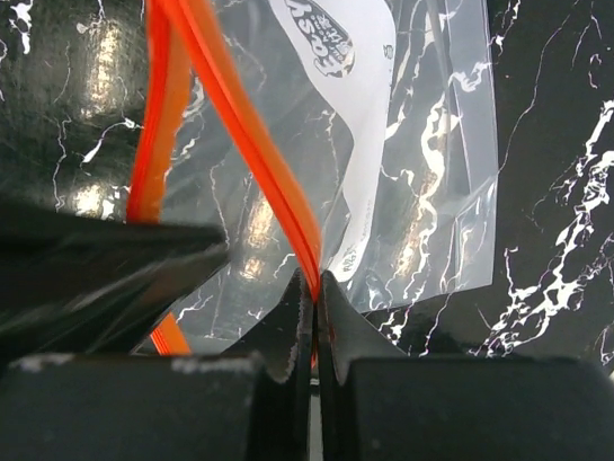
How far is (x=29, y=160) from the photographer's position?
27.9 cm

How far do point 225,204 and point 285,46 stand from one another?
109mm

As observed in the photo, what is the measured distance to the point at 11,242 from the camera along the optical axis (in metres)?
0.113

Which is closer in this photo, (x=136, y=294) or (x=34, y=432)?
(x=34, y=432)

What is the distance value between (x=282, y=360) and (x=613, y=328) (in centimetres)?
41.6

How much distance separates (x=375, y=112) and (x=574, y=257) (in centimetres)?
20.6

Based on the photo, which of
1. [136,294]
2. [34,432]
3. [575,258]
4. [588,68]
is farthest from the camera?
[575,258]

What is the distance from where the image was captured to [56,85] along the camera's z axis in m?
0.263

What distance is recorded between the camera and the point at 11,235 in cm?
11.4

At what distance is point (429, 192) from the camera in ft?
1.030

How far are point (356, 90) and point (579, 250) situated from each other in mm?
225

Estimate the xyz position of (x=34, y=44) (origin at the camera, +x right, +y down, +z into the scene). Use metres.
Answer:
(-0.157, -0.107, 0.254)

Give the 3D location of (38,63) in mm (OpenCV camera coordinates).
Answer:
(-157, -98, 258)

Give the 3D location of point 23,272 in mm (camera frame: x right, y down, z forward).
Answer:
(-70, 10, 110)

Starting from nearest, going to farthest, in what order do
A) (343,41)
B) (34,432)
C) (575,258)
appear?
(34,432)
(343,41)
(575,258)

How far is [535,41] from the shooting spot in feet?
0.920

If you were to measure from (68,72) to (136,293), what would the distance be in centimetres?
18.8

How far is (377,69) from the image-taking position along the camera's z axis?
0.911 ft

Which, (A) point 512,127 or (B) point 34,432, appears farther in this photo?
(A) point 512,127

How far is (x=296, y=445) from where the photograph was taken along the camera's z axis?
6.3 centimetres

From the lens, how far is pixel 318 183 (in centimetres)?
30.3
